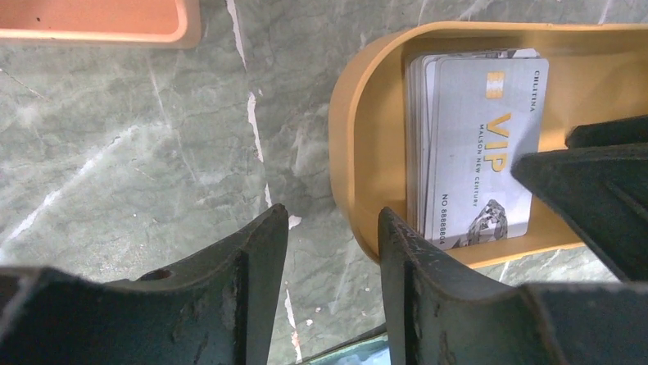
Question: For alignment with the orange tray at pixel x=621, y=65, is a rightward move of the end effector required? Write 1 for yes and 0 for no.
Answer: 1

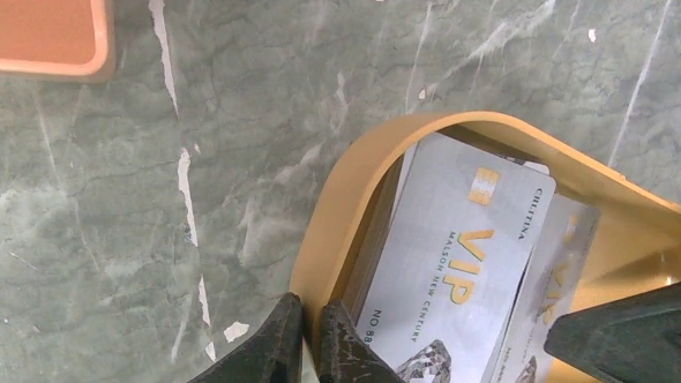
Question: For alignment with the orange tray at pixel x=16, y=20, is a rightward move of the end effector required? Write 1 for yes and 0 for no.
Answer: 0

